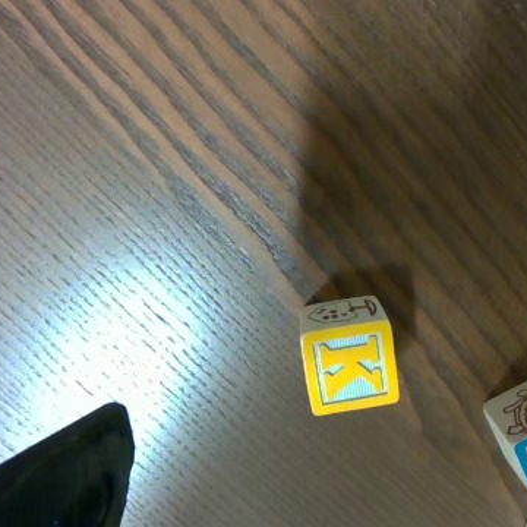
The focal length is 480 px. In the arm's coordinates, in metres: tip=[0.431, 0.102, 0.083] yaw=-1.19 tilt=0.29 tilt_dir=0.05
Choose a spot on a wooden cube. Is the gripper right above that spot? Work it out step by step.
Wooden cube: pixel (347, 341)
Where the gripper would land: (312, 336)
Gap right in the picture ≈ 0.011 m
Gap up in the picture ≈ -0.002 m
Picture right, in the arm's axes = (cos(yaw), sin(yaw)) = (cos(-1.19), sin(-1.19)) = (0.372, -0.928)
Picture up, in the arm's axes = (-sin(yaw), cos(yaw)) = (0.928, 0.372)
Move = gap right * picture right + gap up * picture up = 0.011 * (0.372, -0.928) + (-0.002) * (0.928, 0.372) = (0.002, -0.011) m
Target = tip + move = (0.431, 0.102) + (0.002, -0.011) = (0.433, 0.091) m
Length of the move = sqrt(0.002^2 + (-0.011)^2) = 0.011 m
Lined up (within 0.02 m)? 0.011 < 0.02, so yes
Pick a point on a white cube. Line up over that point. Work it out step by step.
White cube: pixel (516, 410)
Where the gripper would land: (312, 336)
Gap right in the picture ≈ 0.079 m
Gap up in the picture ≈ -0.038 m
Picture right, in the arm's axes = (cos(yaw), sin(yaw)) = (cos(-1.19), sin(-1.19)) = (0.372, -0.928)
Picture up, in the arm's axes = (-sin(yaw), cos(yaw)) = (0.928, 0.372)
Move = gap right * picture right + gap up * picture up = 0.079 * (0.372, -0.928) + (-0.038) * (0.928, 0.372) = (-0.006, -0.087) m
Target = tip + move = (0.431, 0.102) + (-0.006, -0.087) = (0.425, 0.015) m
Length of the move = sqrt((-0.006)^2 + (-0.087)^2) = 0.087 m
Lined up before moving (within 0.02 m)? 0.087 >= 0.02, so no
